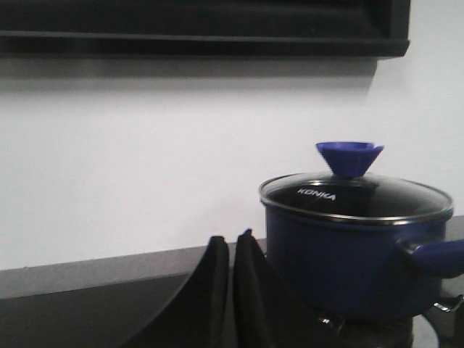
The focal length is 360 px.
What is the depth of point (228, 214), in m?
0.593
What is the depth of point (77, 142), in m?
0.522
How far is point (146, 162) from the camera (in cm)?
54.9
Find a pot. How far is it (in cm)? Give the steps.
Location: (357, 242)
Edges: (266, 241), (446, 221)
Apparent size = √((446 - 266)² + (241 - 221)²) = 181 px
Real size ≈ 14.5 cm
Depth = focal length × real size / apparent size = 360 × 14.5 / 181 = 28.8 cm
